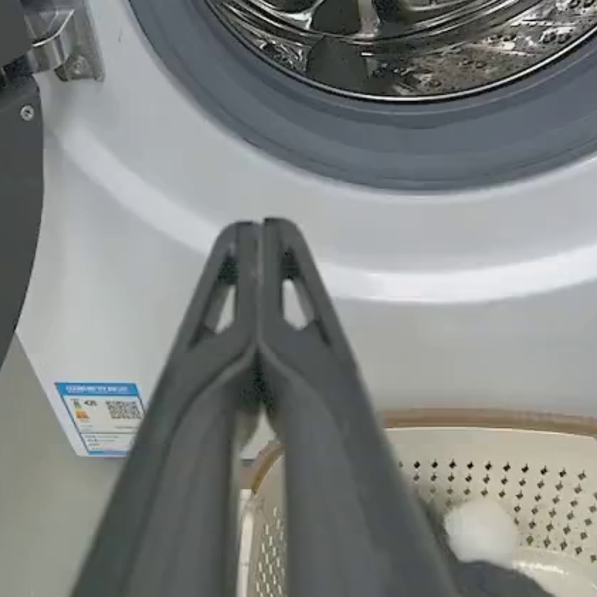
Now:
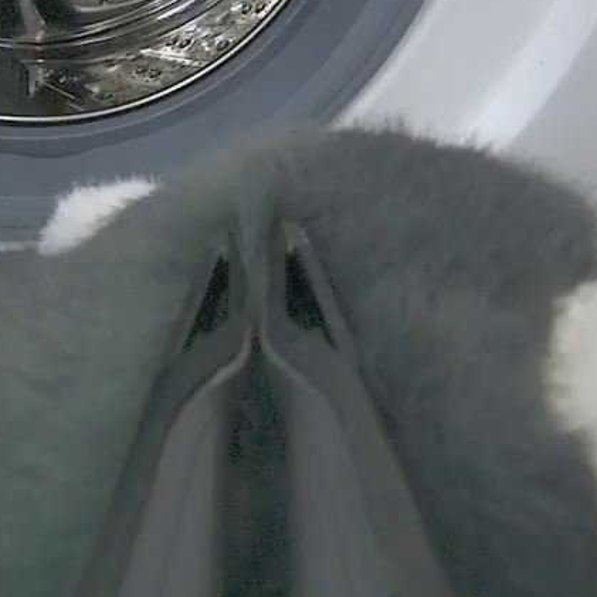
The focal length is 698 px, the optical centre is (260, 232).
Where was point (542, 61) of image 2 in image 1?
out of view
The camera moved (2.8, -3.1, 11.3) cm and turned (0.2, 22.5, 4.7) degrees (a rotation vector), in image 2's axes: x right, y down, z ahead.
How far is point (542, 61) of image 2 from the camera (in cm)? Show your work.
In image 1: out of view, so can't triangulate
Depth ≈ 37.1 cm
